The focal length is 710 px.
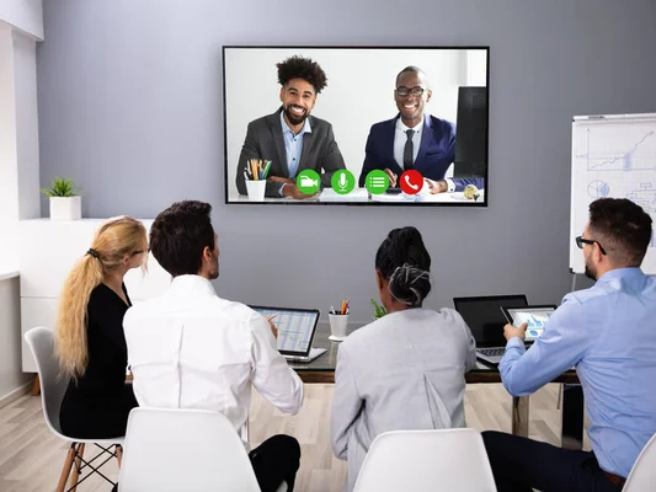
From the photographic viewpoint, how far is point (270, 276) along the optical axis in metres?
5.11

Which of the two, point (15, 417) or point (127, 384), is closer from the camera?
point (127, 384)

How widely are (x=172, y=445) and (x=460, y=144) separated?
11.6 ft

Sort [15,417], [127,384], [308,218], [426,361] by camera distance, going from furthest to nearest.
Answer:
[308,218] → [15,417] → [127,384] → [426,361]

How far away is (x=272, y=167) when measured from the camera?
5.00m

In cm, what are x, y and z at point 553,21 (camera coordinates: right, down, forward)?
(155, -155, 488)

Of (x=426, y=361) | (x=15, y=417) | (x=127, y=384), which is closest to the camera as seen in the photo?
(x=426, y=361)

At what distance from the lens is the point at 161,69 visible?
4996 mm

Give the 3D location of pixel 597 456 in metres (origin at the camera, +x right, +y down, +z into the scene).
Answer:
(0.79, 0.62, 2.09)

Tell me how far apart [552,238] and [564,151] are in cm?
61

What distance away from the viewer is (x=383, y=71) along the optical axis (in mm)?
4918

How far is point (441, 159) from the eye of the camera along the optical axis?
4.95 metres

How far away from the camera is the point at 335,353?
269cm

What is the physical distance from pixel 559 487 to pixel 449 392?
1.71 feet

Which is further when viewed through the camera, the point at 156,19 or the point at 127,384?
the point at 156,19

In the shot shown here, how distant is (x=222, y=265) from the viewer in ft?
16.7

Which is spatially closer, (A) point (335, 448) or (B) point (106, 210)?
(A) point (335, 448)

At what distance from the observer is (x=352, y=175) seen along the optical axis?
4.98m

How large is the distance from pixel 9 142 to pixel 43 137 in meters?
0.36

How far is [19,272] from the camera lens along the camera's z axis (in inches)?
180

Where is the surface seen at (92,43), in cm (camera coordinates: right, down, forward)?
(-165, -142, 500)

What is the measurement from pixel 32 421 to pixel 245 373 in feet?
8.72

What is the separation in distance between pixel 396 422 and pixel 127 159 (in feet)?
12.0
